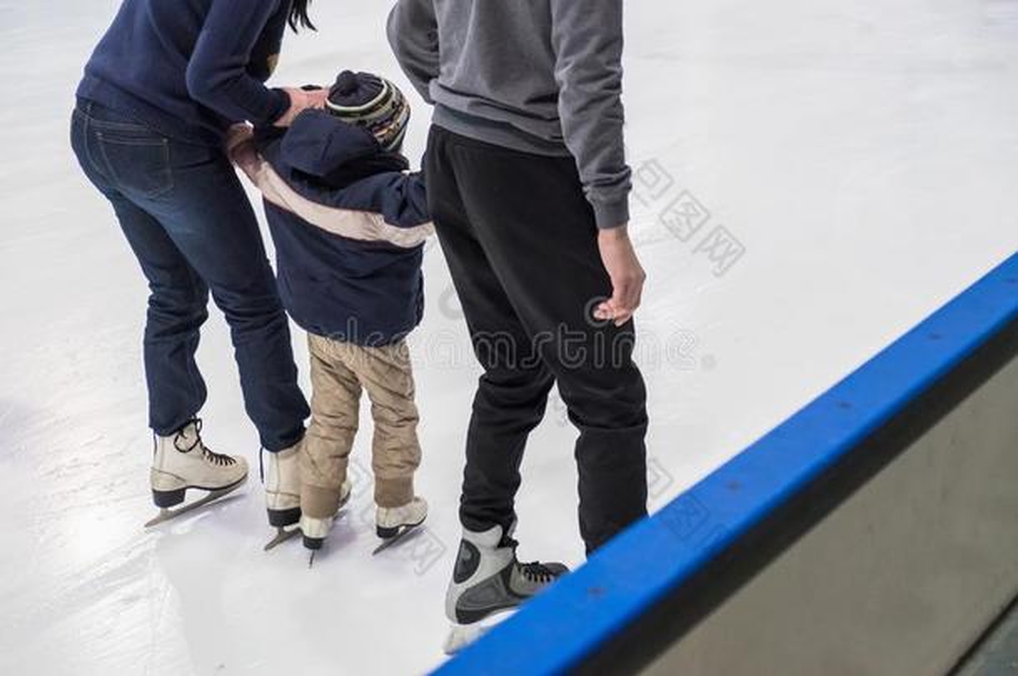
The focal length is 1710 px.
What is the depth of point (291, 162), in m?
3.451
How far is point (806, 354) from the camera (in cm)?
449.9
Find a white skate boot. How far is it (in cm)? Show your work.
Position in the image: (489, 585)
Edge pixels: (444, 648), (514, 541)
Size in the image = √((514 − 444)² + (648 − 541)²) = 128 px
Physical size ≈ 26.3 cm
Depth = focal length × physical size / size in the image = 1710 × 26.3 / 128 = 351.4 cm
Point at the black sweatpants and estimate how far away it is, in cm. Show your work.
Position in the image: (536, 331)
Edge pixels: (489, 144), (593, 548)
Size in the image = √((593 − 489)² + (548 − 144)²) = 417 px
Physical size ≈ 77.9 cm
Depth = focal length × physical size / size in the image = 1710 × 77.9 / 417 = 319.4 cm
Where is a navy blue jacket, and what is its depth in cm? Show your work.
Position in the image: (342, 229)
Edge pixels: (301, 114), (384, 344)
Size in the image = √((384 − 301)² + (344 − 114)²) = 245 px
Physical size ≈ 50.8 cm
Depth = focal length × physical size / size in the image = 1710 × 50.8 / 245 = 354.6 cm
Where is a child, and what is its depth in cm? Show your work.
Position in the image: (349, 286)
Edge pixels: (339, 75), (379, 536)
Size in the image = √((379 − 339)² + (536 − 75)²) = 463 px
Physical size ≈ 96.9 cm
Depth = focal length × physical size / size in the image = 1710 × 96.9 / 463 = 357.9 cm
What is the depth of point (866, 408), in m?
2.666
